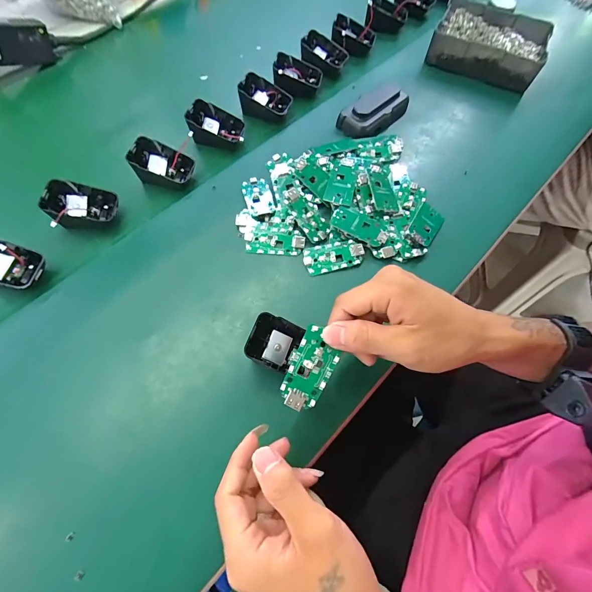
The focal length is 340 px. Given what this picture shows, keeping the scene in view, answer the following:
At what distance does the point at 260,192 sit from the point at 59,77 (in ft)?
1.502

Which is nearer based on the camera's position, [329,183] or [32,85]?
[329,183]

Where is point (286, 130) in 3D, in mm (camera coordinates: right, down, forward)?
(-13, -224, 459)

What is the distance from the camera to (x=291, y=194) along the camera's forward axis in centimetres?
37.1

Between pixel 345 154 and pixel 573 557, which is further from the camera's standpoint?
pixel 345 154

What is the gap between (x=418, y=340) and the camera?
0.738ft

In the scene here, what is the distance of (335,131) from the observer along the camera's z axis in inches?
17.83

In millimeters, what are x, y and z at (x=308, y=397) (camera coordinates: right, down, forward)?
(10, 77, 256)

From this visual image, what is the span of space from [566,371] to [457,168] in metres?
0.390

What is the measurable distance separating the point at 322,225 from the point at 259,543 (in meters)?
0.292

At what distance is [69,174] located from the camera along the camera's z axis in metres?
0.613

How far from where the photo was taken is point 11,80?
521mm

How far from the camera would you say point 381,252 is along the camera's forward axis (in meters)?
0.365

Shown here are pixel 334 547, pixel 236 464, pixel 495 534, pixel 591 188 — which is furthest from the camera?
pixel 591 188

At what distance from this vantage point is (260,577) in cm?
19.0

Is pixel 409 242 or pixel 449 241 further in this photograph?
pixel 449 241

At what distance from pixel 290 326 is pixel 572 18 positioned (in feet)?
2.606

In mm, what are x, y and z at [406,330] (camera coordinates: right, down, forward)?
(75, 24, 229)

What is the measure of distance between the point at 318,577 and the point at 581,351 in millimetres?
256

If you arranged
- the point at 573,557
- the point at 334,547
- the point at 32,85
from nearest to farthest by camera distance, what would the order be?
1. the point at 334,547
2. the point at 573,557
3. the point at 32,85

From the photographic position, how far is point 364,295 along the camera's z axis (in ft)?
0.783

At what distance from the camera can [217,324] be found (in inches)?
12.98

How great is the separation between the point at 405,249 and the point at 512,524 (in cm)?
29.3
